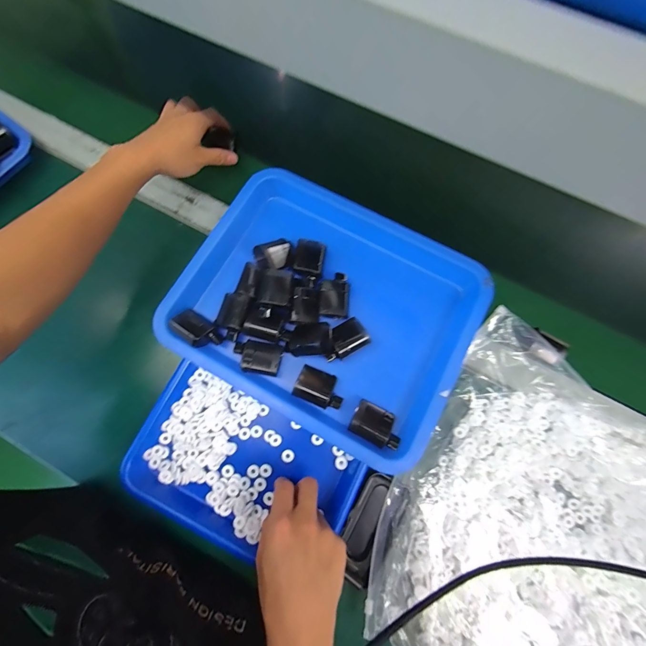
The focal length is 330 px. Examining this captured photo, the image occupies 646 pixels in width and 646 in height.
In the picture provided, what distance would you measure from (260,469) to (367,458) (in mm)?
128

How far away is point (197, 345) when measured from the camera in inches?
14.40

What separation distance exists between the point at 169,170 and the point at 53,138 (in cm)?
26.4

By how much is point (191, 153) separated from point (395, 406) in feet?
1.308

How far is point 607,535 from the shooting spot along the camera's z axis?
0.364 meters

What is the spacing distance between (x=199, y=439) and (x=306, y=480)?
0.452 ft

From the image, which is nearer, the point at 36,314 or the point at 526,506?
the point at 36,314

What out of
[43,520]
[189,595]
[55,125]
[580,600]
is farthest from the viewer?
[55,125]

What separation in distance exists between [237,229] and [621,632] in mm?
616

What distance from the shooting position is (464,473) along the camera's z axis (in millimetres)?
376

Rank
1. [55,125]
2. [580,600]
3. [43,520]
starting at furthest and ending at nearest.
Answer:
[55,125] > [580,600] > [43,520]

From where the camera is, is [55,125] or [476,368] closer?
[476,368]

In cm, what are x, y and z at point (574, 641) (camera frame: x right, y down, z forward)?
(25.5, 32.3, 33.0)

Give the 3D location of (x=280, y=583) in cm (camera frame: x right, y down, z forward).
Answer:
(-3.6, 22.0, 27.5)

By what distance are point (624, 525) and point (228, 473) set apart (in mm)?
448

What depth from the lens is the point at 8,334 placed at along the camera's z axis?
0.300 m

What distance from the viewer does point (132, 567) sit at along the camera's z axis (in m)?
0.293

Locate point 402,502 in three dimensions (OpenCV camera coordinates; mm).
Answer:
(86, 193, 352)

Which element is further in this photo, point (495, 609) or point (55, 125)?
point (55, 125)

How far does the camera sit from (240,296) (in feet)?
1.265

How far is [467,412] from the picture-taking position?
399 millimetres

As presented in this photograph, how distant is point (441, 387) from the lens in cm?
35.2

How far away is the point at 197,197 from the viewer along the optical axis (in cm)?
48.4
